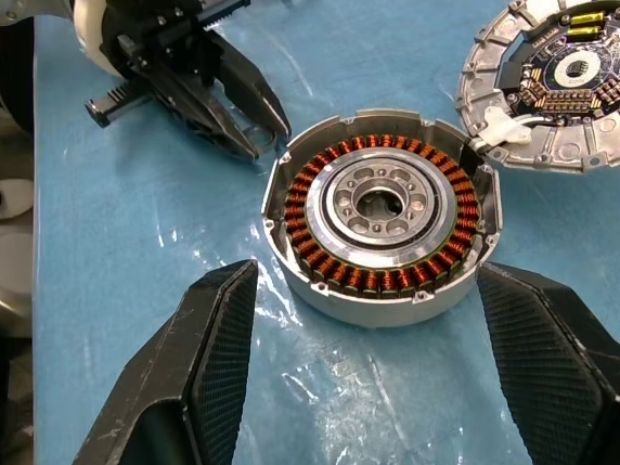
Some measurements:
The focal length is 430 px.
Q: Taking depth into account, what's the distance between pixel (582, 400) and pixel (443, 203)?
A: 0.111 m.
Q: Taking depth into account, what's the distance between pixel (48, 400) and pixel (399, 442)?
A: 0.144 m.
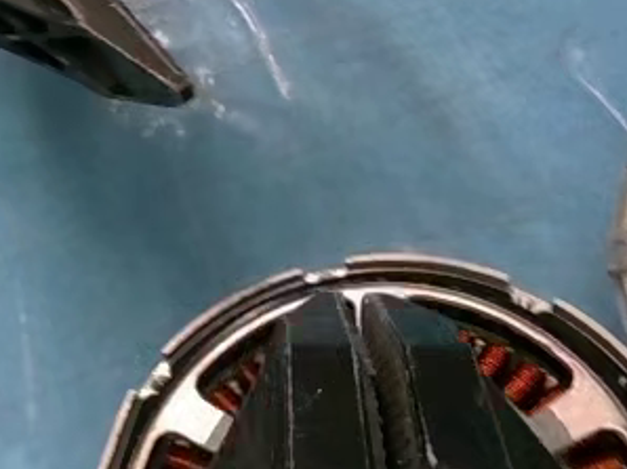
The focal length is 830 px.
Q: Taking depth into account, what's the distance between pixel (177, 249) and pixel (478, 135)?
A: 0.081 m.
Q: Taking depth into account, what's the distance between pixel (53, 451) and pixel (314, 289)?
A: 0.079 m.
